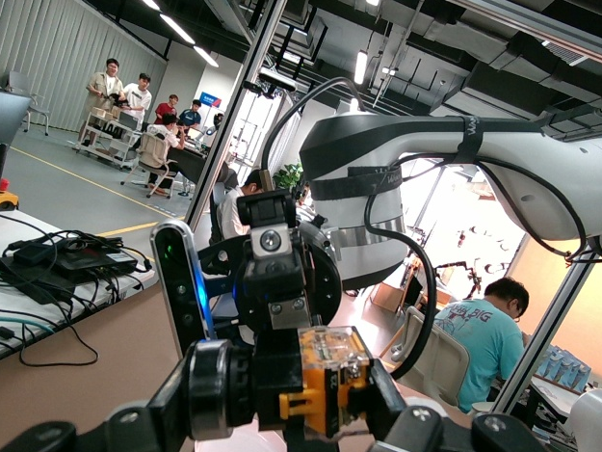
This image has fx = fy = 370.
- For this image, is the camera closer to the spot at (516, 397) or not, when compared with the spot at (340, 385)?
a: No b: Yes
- a
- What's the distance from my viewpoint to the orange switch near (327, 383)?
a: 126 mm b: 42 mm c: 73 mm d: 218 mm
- a
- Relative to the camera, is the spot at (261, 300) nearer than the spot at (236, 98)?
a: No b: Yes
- b
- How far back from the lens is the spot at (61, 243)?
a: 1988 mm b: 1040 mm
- b
